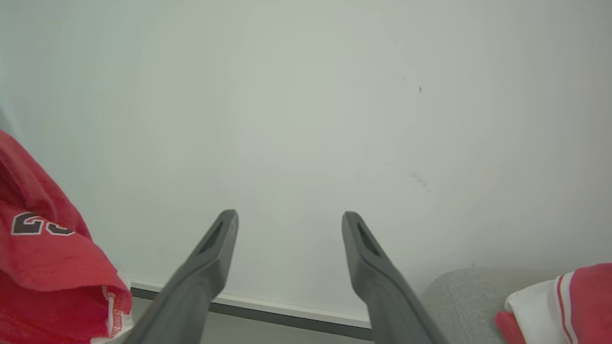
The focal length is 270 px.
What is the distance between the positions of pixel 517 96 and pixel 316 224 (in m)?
0.414

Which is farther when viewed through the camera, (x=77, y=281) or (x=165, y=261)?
(x=165, y=261)

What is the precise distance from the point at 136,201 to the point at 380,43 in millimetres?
660

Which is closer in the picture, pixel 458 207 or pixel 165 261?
pixel 458 207

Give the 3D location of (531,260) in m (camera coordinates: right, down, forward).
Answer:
(0.439, 0.172, 0.507)

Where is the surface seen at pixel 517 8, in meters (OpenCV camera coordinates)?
(0.308, -0.238, 0.410)

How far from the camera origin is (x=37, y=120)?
0.653 m

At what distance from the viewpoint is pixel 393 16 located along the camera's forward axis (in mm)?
446

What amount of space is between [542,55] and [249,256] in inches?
26.35

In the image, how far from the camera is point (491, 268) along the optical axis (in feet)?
1.306

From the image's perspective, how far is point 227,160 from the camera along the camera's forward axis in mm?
577

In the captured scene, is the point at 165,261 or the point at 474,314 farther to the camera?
the point at 165,261

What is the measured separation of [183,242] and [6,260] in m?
0.568

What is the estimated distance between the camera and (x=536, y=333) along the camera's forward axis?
0.787 ft

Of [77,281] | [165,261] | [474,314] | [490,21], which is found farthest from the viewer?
[165,261]

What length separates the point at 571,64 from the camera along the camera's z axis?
413mm

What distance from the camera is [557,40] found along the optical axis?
1.342ft

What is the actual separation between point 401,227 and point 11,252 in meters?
0.550

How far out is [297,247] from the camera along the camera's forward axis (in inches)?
23.82

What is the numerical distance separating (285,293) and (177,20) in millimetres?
641

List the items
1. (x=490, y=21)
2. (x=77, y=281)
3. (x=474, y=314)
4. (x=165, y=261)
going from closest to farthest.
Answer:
(x=77, y=281) → (x=474, y=314) → (x=490, y=21) → (x=165, y=261)

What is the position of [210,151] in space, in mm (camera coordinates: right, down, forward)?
(-209, -45, 579)

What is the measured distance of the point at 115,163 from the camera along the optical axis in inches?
25.18
